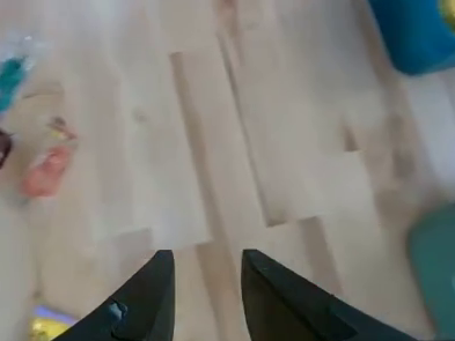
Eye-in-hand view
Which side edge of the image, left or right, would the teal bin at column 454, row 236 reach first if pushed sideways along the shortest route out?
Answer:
right
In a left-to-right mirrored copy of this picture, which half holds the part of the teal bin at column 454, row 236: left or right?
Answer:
left
